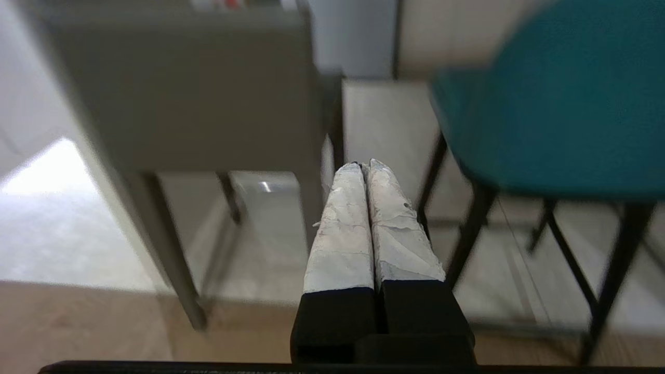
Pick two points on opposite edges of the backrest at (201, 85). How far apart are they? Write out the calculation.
Actual size: about 36.6 cm
Opposite edges: (68, 85), (316, 85)
Apparent size = 316 - 68 = 248 px
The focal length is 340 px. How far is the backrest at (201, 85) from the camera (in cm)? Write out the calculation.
Depth = focal length * actual size / apparent size = 340 * 36.6 / 248 = 50.2 cm
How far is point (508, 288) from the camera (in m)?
1.012
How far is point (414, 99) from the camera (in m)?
2.104
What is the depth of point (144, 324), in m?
0.939
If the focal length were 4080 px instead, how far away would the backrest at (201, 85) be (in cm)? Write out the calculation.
Depth = focal length * actual size / apparent size = 4080 * 36.6 / 248 = 602.1 cm
